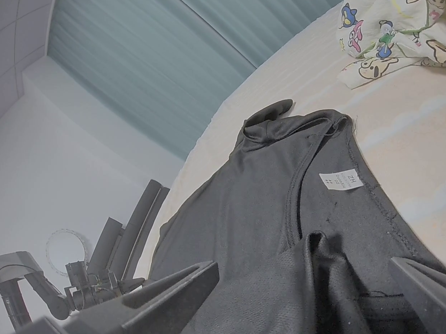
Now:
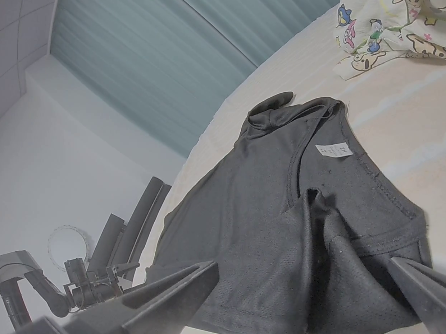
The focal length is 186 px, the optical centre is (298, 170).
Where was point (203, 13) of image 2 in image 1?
[200, 14]
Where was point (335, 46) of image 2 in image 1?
[338, 49]
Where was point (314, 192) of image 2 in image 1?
[317, 237]
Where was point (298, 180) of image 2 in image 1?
[298, 209]
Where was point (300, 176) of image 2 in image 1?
[301, 205]
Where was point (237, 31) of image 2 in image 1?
[236, 31]
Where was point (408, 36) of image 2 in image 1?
[427, 42]
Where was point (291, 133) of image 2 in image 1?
[291, 149]
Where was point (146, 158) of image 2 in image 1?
[145, 161]
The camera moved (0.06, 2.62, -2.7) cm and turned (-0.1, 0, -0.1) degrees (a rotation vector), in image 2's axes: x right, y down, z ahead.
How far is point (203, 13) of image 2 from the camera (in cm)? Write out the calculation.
Match in image 1: (200, 14)
Lens distortion: too large to triangulate
Estimated depth ≈ 111.5 cm
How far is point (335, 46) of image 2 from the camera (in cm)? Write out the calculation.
Match in image 1: (338, 49)
Lens distortion: too large to triangulate
Estimated depth ≈ 37.6 cm
